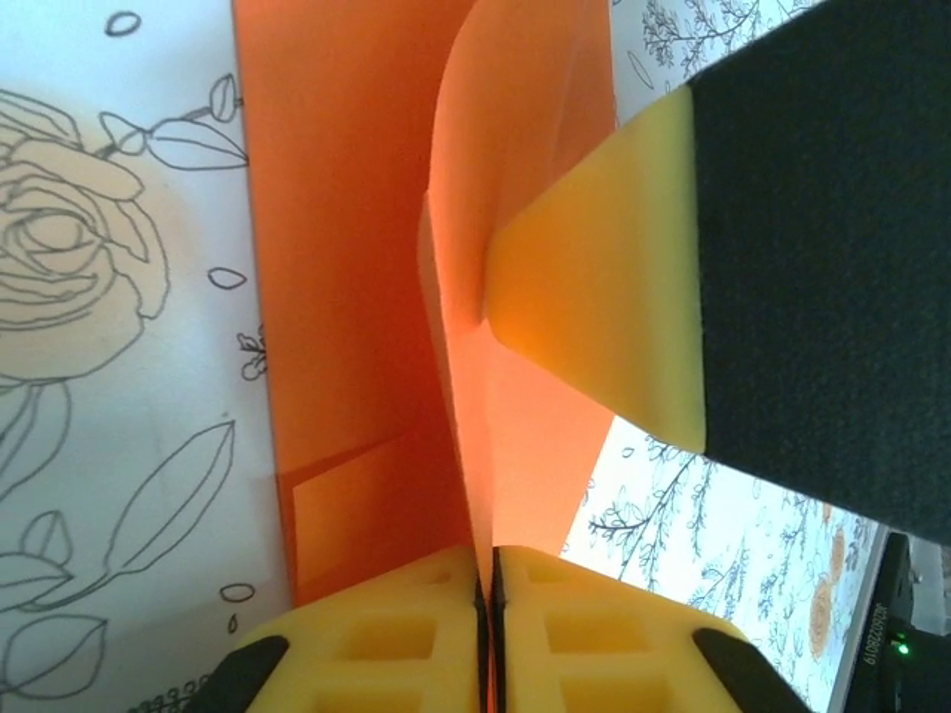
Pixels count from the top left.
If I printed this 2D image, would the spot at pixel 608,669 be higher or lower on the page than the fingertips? Lower.
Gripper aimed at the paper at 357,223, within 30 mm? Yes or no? No.
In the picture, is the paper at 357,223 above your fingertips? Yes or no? Yes.
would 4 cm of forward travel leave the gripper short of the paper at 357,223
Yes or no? No.
